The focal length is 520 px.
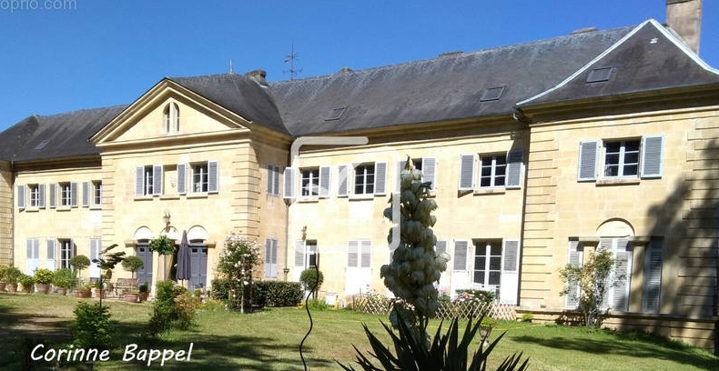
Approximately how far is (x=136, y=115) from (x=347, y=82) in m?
9.17

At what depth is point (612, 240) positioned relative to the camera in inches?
600

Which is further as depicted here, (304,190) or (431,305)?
(304,190)

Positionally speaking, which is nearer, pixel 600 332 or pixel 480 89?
pixel 600 332

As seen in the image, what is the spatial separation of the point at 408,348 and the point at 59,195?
27161 mm

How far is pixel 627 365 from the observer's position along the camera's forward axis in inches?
402

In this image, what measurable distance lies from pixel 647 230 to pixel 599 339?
3520mm

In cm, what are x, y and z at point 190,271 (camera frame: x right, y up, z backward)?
(-657, -335, -2002)

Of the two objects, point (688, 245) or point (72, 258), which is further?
point (72, 258)

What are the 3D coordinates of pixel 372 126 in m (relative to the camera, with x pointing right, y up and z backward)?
(0.48, 2.18, -19.41)

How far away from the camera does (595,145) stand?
15.6m

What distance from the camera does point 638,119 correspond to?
49.6 ft

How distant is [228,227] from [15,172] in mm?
14796

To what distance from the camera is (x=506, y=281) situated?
17204 millimetres

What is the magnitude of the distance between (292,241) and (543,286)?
9765mm

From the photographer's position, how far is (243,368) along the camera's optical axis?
308 inches

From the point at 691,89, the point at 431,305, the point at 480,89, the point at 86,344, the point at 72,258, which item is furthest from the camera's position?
the point at 72,258

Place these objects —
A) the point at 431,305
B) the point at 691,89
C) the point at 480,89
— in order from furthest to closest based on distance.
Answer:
the point at 480,89 → the point at 691,89 → the point at 431,305

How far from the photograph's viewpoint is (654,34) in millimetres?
16932

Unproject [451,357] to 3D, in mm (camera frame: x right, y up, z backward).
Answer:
(542, -1015, -3065)

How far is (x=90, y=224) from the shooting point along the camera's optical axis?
24.5 meters

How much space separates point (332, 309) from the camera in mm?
18875

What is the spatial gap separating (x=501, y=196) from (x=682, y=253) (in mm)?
5331
